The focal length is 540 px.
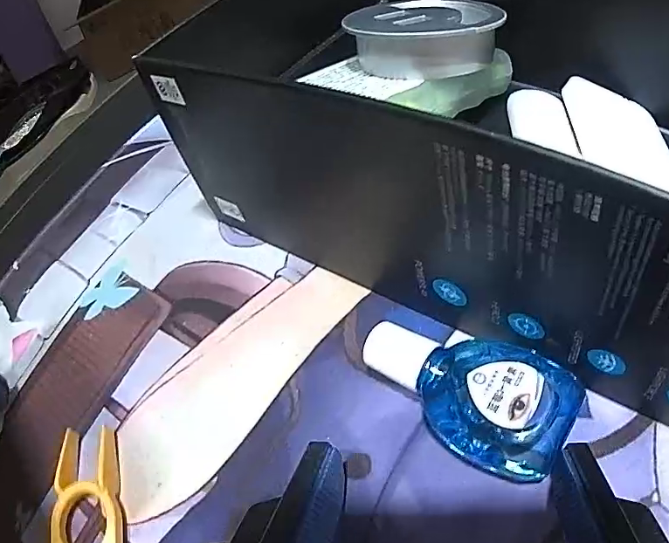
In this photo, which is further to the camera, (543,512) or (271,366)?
(271,366)

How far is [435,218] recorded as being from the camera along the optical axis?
0.369 feet

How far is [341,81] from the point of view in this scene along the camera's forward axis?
17.7 centimetres

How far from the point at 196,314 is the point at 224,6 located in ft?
0.330

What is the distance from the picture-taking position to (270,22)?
175mm

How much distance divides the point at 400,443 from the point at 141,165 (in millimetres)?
178

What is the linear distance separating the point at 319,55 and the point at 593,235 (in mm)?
145

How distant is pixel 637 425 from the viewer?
115mm

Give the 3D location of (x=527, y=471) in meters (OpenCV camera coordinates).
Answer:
(0.045, 0.047, 0.114)

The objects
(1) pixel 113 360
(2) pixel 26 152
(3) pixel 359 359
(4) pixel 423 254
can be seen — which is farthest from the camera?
(2) pixel 26 152

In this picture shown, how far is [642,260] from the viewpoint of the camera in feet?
0.268

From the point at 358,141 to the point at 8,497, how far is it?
16.4 centimetres

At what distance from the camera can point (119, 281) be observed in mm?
194

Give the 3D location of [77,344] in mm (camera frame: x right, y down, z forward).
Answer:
(-96, 24, 181)

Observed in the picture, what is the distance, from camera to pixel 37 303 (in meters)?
0.202

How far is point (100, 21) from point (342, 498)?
1.417 meters

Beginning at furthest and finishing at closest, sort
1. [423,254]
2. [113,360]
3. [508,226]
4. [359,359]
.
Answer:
[113,360] → [359,359] → [423,254] → [508,226]

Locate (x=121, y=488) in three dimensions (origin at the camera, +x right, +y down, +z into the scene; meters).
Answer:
(-0.066, 0.061, 0.142)

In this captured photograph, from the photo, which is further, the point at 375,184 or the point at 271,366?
the point at 271,366

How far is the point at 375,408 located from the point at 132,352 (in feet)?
0.286

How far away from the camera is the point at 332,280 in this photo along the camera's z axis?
0.166 meters

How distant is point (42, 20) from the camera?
125.4 centimetres

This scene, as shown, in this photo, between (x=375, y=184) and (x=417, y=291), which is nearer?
(x=375, y=184)
